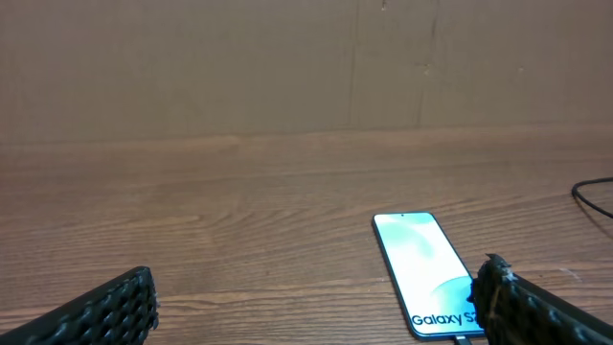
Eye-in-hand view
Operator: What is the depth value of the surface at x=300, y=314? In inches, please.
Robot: 10.8 in.
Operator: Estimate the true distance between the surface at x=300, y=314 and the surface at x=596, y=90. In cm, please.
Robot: 78.3 cm.
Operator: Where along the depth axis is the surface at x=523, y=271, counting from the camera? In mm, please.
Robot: 314 mm.
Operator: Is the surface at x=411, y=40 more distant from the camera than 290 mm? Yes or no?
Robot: Yes.
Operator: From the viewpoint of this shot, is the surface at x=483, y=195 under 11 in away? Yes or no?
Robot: No.
